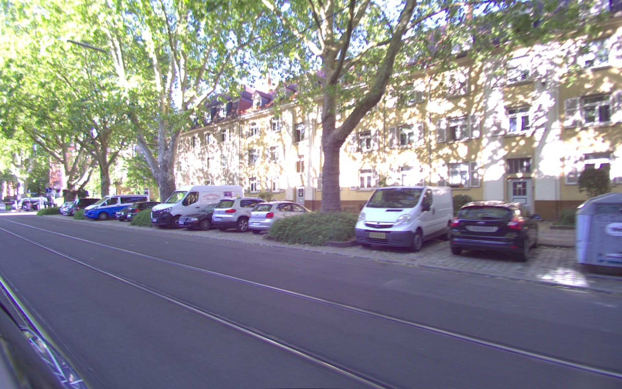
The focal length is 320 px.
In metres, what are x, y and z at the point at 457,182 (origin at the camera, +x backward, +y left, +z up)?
(-20.89, -9.79, 0.67)

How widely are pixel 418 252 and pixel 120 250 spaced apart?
30.8 ft

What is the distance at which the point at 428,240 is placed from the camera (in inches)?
389

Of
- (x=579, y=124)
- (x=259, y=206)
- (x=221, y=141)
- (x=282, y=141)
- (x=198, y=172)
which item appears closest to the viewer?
(x=259, y=206)

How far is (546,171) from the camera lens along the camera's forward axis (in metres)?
17.6

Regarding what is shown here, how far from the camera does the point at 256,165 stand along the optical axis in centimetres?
3424

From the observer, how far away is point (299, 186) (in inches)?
1167

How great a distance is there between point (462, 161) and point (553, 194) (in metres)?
5.05

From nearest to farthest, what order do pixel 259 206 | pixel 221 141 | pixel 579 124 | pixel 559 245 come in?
pixel 559 245 → pixel 259 206 → pixel 579 124 → pixel 221 141

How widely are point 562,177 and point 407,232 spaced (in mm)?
13824

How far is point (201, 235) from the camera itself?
15072 millimetres

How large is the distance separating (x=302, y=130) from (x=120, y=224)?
1655 centimetres

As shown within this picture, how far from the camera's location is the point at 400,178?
23482mm

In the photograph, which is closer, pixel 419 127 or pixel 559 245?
pixel 559 245

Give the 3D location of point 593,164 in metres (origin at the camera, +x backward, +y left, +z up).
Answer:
(-16.53, -14.71, 1.44)

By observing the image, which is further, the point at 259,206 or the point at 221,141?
the point at 221,141

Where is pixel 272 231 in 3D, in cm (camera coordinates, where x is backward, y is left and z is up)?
(-1367, 143, -157)

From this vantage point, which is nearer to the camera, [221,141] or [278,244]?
[278,244]

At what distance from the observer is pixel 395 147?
23.5m

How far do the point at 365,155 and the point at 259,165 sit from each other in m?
12.6

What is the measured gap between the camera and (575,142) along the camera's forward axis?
16915 mm

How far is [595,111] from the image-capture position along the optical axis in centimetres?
1986

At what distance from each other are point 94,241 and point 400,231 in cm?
1179
